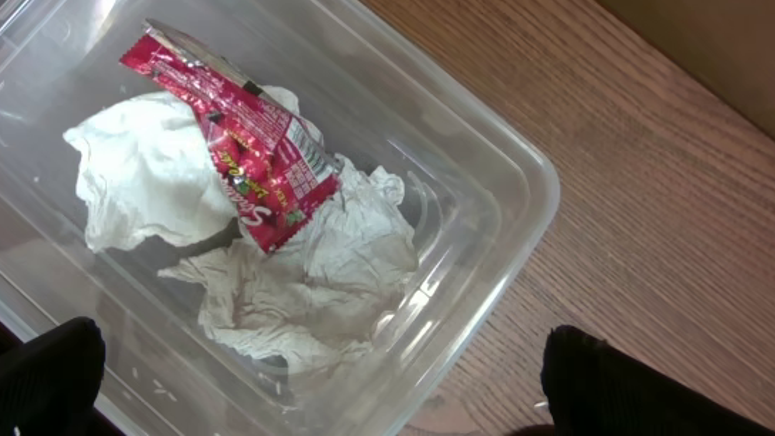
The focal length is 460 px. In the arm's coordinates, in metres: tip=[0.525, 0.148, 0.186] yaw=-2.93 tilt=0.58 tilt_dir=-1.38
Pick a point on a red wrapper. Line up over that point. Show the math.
Red wrapper: at (274, 165)
Spot straight below the gripper: (317, 278)
Error right in the image ≈ -0.024 m
Error up in the image ≈ 0.061 m
Image right, in the arm's axes = (cos(yaw), sin(yaw)) = (cos(-2.93), sin(-2.93)) = (-0.978, -0.210)
Image up, in the arm's axes = (-sin(yaw), cos(yaw)) = (0.210, -0.978)
Move = error right * image right + error up * image up = -0.024 * (-0.978, -0.210) + 0.061 * (0.210, -0.978) = (0.036, -0.055) m
New position = tip + move = (0.525, 0.148) + (0.036, -0.055) = (0.561, 0.093) m
Length of the move = sqrt(0.036^2 + (-0.055)^2) = 0.066 m
Lined up already (within 0.02 m)? 0.066 >= 0.02, so no
